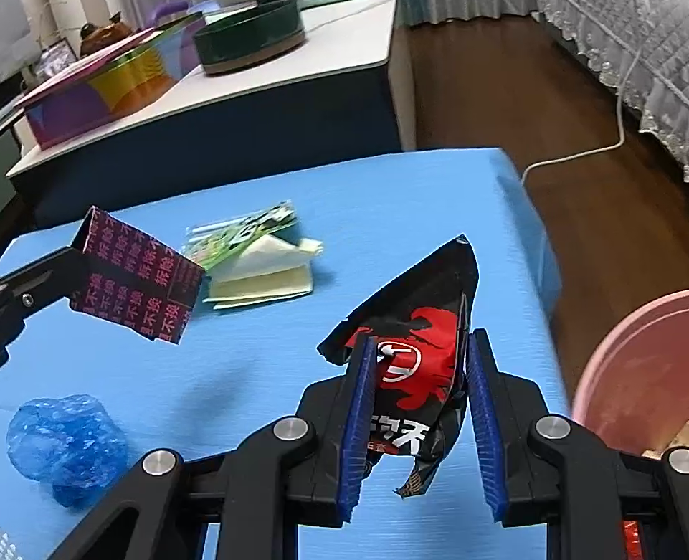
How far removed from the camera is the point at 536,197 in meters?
0.819

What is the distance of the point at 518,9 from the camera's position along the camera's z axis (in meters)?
1.783

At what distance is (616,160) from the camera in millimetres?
831

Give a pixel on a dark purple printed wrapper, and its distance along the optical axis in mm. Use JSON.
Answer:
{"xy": [138, 287], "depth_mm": 210}

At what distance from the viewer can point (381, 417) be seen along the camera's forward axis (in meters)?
0.119

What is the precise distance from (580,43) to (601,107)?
8.35 inches

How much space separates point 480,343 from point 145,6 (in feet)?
8.590

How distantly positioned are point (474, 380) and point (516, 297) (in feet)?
0.629

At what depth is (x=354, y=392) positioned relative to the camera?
9.4cm

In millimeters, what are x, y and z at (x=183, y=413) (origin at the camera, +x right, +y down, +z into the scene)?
(-111, 90, 275)

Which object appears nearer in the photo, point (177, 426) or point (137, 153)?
point (177, 426)

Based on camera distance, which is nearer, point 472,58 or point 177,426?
point 177,426

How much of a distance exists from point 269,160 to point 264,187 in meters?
0.034

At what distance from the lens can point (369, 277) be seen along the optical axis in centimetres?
32.0

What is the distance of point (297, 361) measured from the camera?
282mm

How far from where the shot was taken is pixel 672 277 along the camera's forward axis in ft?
1.916

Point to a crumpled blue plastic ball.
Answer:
[62, 444]

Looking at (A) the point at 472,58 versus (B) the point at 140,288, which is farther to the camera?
(A) the point at 472,58

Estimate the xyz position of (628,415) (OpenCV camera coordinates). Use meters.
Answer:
(0.250, 0.131, 0.326)
